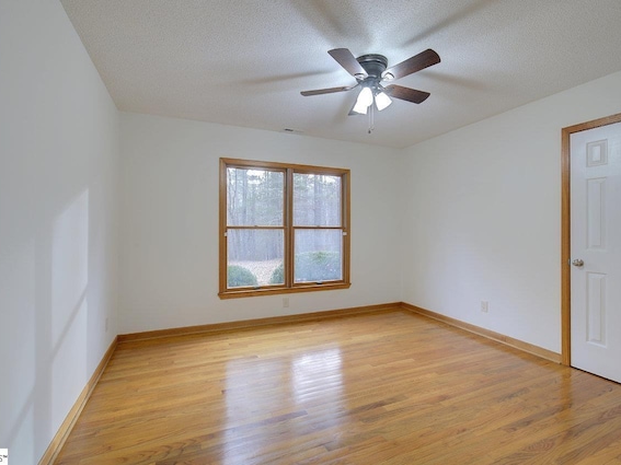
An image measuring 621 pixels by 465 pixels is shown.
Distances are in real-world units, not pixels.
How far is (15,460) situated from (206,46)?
254 centimetres

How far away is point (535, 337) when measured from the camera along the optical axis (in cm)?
314

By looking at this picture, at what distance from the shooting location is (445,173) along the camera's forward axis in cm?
424

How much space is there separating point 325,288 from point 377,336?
1.06 m

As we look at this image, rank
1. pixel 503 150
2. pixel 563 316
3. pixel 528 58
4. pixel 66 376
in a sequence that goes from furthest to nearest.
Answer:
1. pixel 503 150
2. pixel 563 316
3. pixel 528 58
4. pixel 66 376

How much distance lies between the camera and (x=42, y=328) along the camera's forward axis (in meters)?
1.52

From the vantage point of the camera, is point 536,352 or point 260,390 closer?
point 260,390

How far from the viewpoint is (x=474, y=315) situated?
3793mm

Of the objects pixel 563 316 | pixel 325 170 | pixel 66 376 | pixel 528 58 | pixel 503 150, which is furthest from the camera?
pixel 325 170

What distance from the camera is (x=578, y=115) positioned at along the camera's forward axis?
9.24 ft

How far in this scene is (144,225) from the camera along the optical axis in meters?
3.50

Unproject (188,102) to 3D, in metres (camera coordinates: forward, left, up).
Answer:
(3.15, 1.27, 1.36)

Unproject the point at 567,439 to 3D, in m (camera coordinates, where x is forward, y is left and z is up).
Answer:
(1.85, -1.56, -1.25)

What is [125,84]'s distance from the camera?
276cm

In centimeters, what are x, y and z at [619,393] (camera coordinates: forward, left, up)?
(238, -240, -125)

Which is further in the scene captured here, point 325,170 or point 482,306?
point 325,170

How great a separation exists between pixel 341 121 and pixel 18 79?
3028mm

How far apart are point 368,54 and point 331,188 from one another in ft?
7.93

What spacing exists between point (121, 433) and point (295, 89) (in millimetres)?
2979

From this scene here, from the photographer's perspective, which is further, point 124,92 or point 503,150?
point 503,150

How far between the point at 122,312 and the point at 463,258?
13.8 feet

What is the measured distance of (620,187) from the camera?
8.34 feet

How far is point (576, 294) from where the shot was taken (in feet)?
9.27
